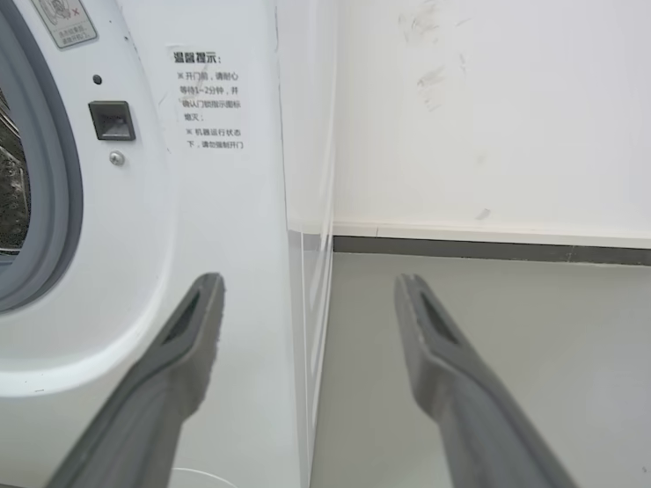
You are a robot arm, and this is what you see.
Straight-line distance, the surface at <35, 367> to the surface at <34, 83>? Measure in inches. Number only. 10.3
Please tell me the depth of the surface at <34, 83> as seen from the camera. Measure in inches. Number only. 9.0
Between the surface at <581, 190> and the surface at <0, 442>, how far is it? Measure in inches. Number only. 37.9
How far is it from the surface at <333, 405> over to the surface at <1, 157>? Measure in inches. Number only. 23.7
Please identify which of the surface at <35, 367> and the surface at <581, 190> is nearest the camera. surface at <35, 367>
